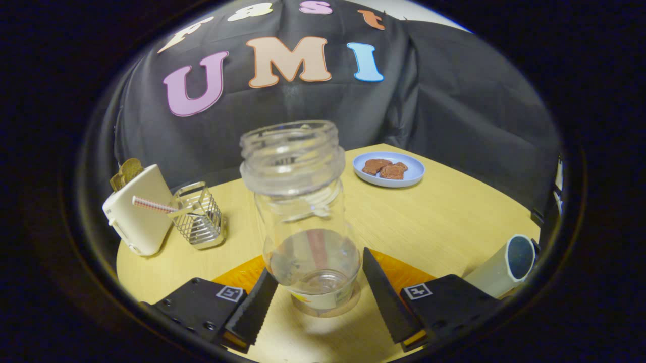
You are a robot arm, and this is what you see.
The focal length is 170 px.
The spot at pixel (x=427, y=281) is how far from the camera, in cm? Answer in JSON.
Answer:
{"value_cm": 7.5}
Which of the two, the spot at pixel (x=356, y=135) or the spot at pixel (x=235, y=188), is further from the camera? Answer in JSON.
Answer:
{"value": "spot at pixel (x=356, y=135)"}
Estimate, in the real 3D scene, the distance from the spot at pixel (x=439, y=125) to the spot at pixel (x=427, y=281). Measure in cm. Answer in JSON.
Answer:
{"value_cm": 106.1}
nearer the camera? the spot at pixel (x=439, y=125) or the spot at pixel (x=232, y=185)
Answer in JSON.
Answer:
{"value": "spot at pixel (x=232, y=185)"}
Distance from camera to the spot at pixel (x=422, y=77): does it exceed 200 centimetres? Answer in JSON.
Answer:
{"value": false}
